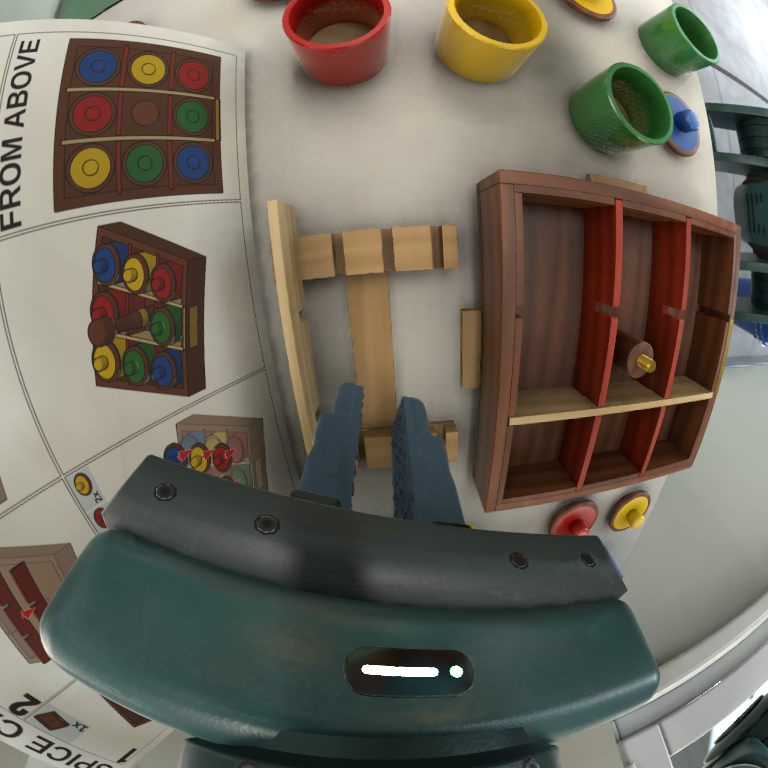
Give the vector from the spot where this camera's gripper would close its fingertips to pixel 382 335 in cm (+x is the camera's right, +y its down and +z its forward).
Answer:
(0.2, -4.0, 4.6)

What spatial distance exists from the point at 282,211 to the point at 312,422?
0.376 ft

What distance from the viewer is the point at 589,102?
119 mm

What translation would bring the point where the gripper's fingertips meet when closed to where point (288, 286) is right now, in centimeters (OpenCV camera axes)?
(-4.3, -5.9, 0.3)

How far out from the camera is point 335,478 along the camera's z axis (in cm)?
8.8

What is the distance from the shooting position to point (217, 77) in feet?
0.382

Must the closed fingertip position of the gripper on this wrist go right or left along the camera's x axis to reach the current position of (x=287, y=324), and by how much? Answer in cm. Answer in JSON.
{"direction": "left", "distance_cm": 4.4}

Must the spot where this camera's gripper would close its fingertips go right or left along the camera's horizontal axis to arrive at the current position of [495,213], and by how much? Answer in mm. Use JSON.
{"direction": "right", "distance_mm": 57}

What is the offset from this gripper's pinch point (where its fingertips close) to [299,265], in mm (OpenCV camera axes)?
(-42, -75, 18)

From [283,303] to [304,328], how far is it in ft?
0.099

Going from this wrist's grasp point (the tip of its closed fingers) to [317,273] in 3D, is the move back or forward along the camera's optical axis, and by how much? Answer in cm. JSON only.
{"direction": "forward", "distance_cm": 1.9}

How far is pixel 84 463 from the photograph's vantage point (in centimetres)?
10.5

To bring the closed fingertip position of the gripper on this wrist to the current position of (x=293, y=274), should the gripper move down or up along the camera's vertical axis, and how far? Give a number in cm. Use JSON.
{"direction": "up", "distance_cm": 6.8}

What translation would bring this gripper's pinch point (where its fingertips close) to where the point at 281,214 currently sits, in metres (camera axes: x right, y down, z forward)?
(-0.046, -0.092, -0.009)

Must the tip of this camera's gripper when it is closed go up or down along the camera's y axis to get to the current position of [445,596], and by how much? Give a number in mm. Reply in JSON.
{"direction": "down", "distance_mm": 25}

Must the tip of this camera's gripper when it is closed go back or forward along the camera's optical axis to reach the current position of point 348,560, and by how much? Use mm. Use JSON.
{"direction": "back", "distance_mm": 100}

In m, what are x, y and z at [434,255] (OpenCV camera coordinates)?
(0.028, -0.072, 0.179)

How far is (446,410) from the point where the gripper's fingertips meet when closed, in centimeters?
8.3

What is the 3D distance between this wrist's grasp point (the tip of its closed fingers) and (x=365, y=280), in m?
0.078

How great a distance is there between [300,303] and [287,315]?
2.3cm
